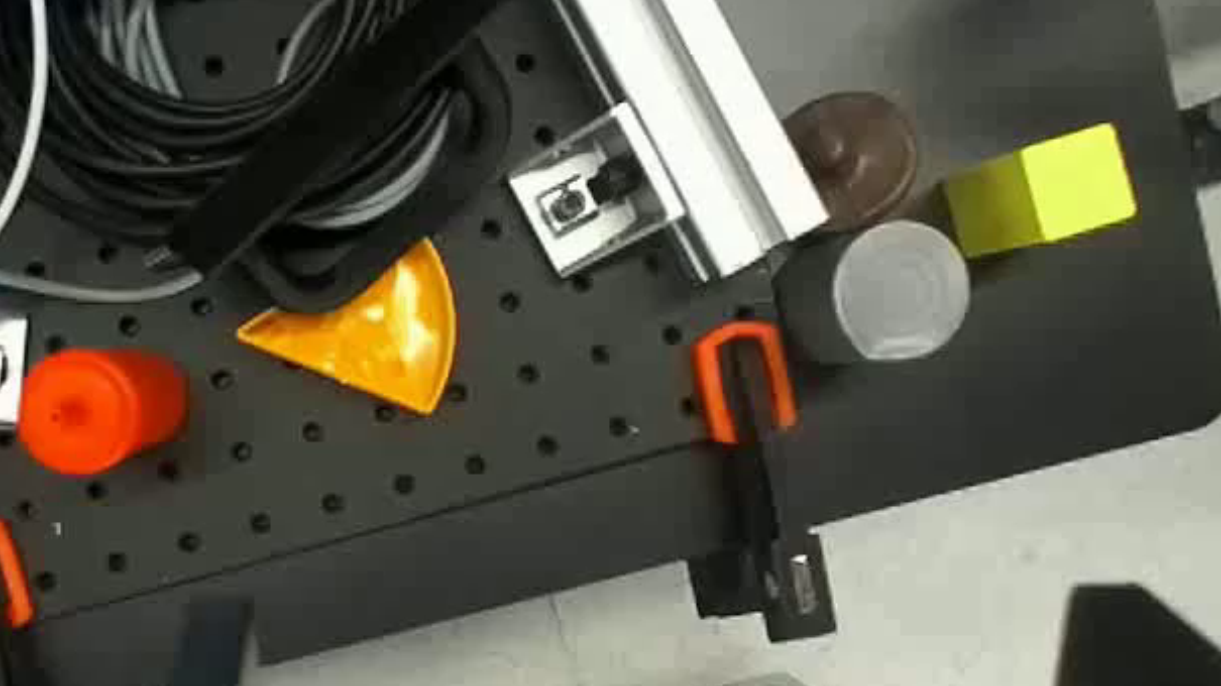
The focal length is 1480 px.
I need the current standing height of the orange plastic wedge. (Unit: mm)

16

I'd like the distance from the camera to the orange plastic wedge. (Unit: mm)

493

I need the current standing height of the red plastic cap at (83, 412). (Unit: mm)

63

